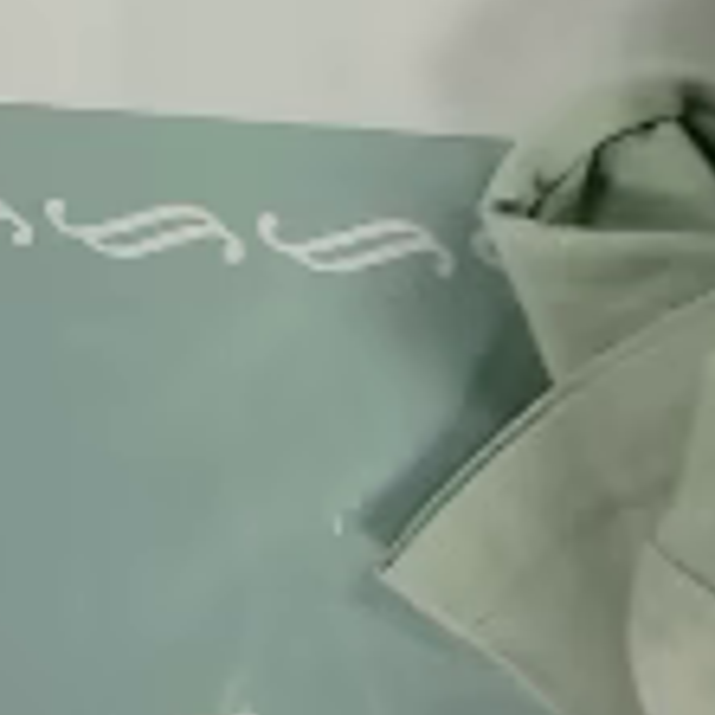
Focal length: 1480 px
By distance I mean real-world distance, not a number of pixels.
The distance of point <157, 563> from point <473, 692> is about 6.7 cm.
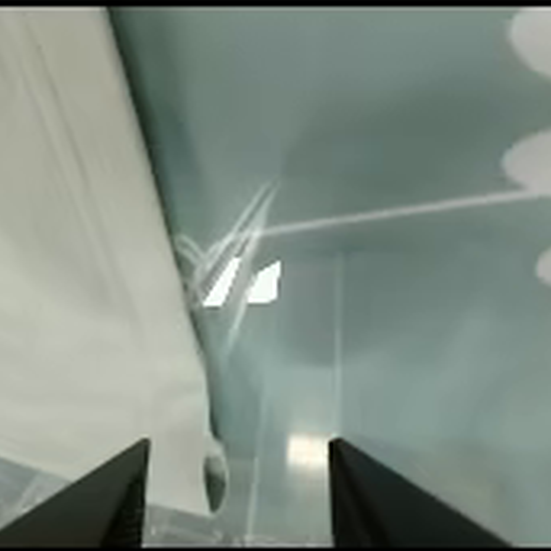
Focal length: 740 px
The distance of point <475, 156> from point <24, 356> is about 16.4 cm.
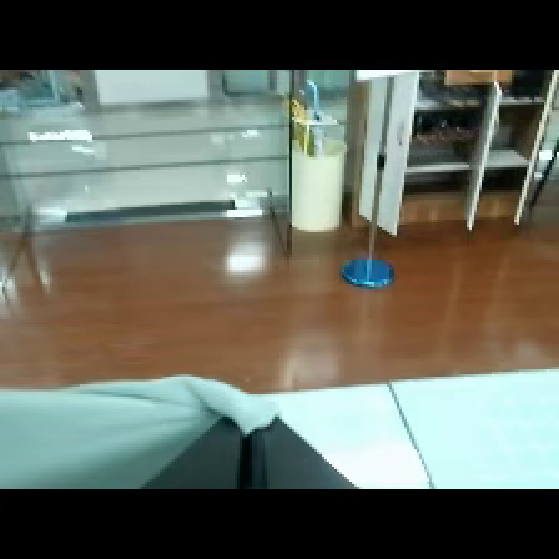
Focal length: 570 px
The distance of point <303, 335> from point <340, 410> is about 129.2 cm.
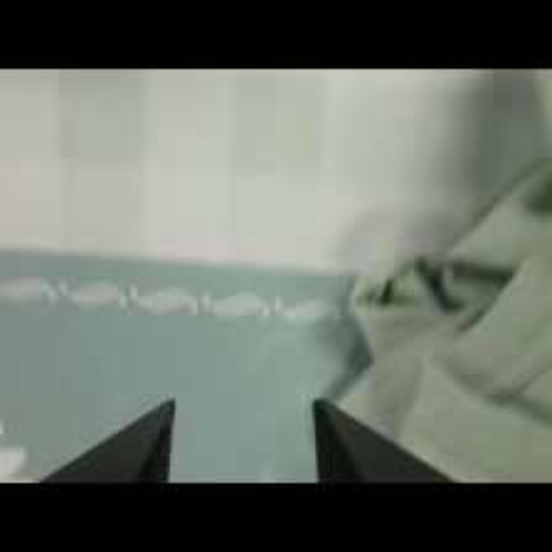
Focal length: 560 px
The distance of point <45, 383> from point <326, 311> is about 15.2 cm.
